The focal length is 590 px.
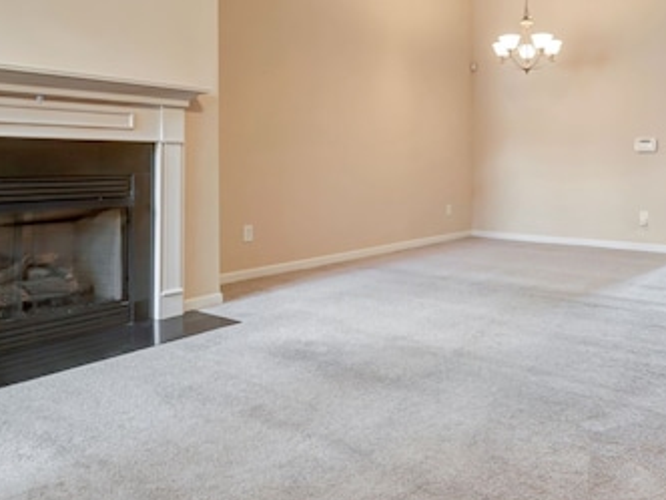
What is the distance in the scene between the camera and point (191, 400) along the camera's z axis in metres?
2.75

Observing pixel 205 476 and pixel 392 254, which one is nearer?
pixel 205 476

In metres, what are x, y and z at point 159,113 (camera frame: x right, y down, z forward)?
(-1.05, -0.88, 3.91)

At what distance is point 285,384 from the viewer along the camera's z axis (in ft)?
9.33

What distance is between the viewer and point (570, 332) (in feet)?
10.9

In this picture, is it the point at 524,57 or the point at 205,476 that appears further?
the point at 524,57

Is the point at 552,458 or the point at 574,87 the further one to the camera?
the point at 574,87

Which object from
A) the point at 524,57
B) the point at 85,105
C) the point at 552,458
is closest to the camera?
the point at 552,458

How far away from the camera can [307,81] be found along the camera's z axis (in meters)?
5.51

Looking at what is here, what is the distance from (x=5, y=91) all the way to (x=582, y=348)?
327cm

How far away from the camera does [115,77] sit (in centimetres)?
366

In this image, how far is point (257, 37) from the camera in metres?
5.09

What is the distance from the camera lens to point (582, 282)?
15.0 ft

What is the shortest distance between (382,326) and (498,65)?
4672 millimetres

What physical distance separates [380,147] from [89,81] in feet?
11.0

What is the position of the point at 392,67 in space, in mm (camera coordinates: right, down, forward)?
(662, -1999, 6277)

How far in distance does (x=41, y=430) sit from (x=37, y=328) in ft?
4.06

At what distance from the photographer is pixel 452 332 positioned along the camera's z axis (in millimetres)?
3460

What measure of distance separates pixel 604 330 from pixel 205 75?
3.07 metres

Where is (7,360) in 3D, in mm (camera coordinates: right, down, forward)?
(-1598, 528, 3437)

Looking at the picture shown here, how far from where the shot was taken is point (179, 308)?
4.15m

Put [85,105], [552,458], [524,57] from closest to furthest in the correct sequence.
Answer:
[552,458], [85,105], [524,57]

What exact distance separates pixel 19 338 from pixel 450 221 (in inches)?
191
